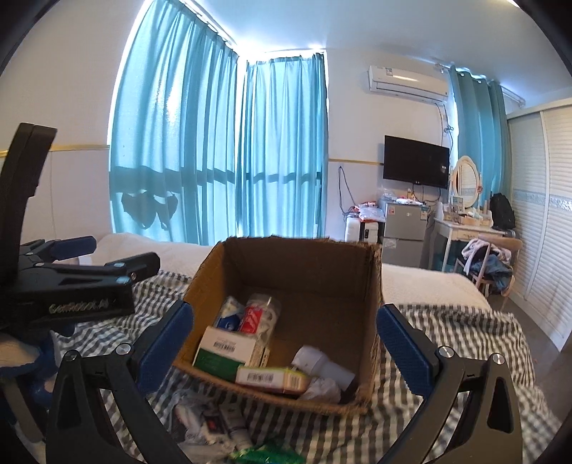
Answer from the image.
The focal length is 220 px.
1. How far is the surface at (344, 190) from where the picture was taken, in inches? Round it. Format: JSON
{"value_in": 82}
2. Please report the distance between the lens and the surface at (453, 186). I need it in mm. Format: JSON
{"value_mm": 1677}
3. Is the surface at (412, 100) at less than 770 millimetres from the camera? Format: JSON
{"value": false}
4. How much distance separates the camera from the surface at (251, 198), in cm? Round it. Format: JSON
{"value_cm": 237}
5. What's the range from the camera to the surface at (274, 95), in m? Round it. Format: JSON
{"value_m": 2.04}
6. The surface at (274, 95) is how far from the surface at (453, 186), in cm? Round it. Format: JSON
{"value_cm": 210}
